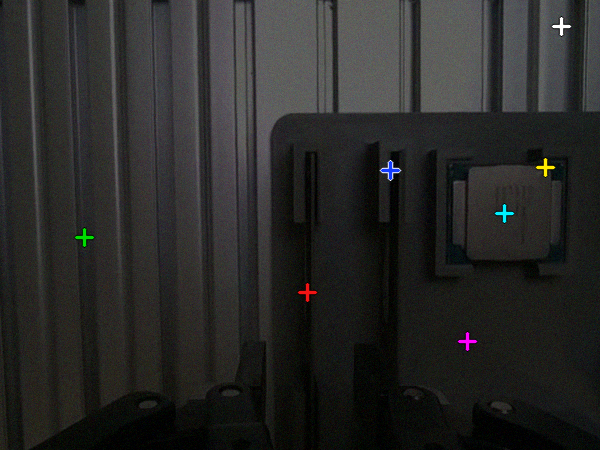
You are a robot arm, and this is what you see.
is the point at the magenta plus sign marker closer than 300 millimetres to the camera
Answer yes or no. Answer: Yes.
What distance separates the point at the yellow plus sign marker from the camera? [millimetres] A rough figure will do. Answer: 219 millimetres.
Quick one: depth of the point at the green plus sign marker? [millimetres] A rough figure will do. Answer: 232 millimetres.
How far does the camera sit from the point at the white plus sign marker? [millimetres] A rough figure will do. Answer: 240 millimetres.
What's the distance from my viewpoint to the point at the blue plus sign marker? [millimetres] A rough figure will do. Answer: 209 millimetres.
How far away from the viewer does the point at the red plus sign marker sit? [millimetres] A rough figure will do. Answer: 232 millimetres.
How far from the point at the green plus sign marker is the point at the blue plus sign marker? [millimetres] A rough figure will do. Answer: 150 millimetres.
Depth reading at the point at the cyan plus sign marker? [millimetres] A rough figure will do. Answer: 220 millimetres.
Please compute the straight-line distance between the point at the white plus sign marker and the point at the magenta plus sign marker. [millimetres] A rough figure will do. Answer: 159 millimetres.
